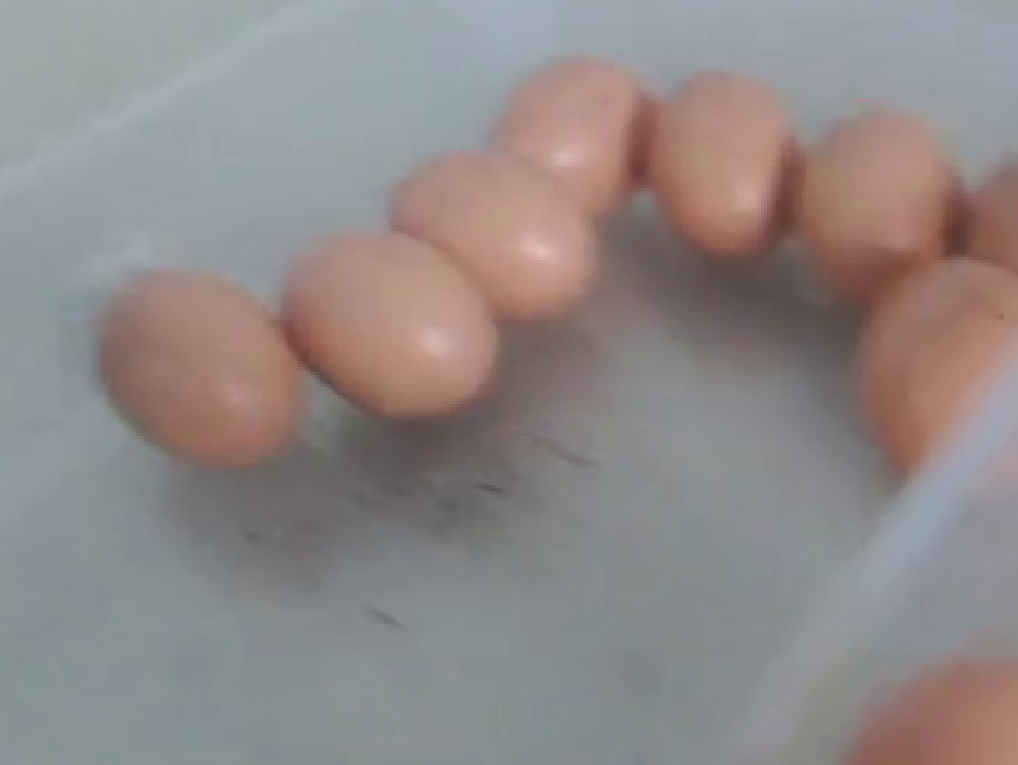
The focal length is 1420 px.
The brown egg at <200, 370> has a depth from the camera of thirty-two centimetres.
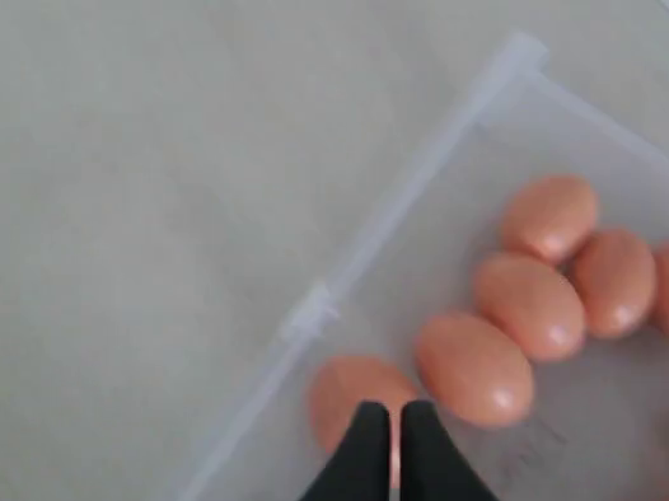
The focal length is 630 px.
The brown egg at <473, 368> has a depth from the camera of twenty-six centimetres.
